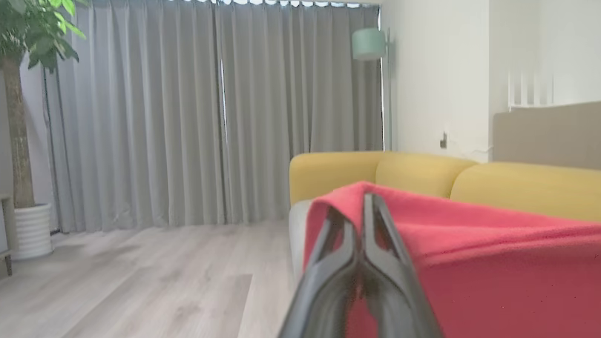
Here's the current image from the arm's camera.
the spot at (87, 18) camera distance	3.4m.
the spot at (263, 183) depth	3.6m.
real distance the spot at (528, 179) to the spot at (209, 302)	1.5m.
